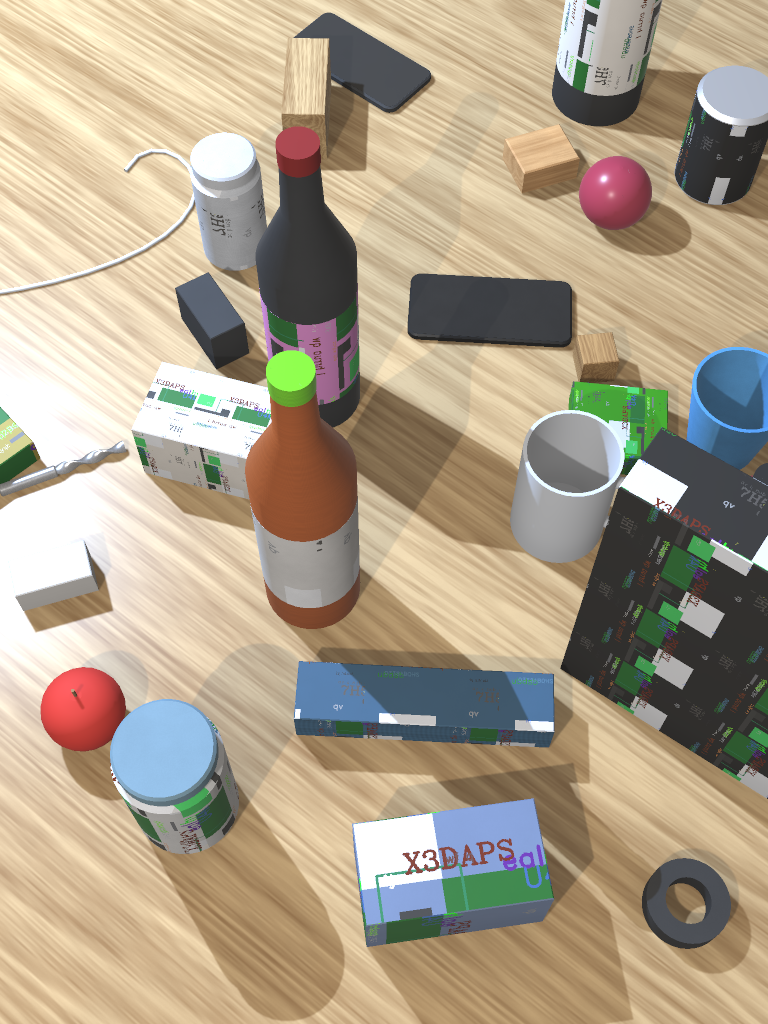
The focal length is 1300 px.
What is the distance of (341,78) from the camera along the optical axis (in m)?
1.311

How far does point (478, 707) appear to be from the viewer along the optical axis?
0.960 metres

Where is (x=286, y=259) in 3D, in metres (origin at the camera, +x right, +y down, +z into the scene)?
(-0.070, -0.182, 0.941)

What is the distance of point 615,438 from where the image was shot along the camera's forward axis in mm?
988

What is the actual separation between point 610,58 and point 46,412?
0.612 m

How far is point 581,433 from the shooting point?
40.14 inches

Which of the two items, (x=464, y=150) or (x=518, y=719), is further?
(x=464, y=150)

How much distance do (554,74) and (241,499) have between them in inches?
21.81

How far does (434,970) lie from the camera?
90.7 centimetres

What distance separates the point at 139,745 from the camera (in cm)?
84.9

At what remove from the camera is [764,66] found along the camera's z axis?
133.2cm

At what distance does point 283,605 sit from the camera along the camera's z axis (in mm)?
1006

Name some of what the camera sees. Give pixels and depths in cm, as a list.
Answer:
- phone (368, 64): 132.0 cm

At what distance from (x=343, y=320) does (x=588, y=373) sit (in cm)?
24.6

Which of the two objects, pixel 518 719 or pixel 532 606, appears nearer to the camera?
pixel 518 719

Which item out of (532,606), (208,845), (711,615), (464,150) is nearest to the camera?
(711,615)

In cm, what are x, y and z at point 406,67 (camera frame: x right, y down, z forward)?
(2.3, -45.0, 131.8)

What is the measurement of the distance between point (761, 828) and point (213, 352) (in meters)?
0.588
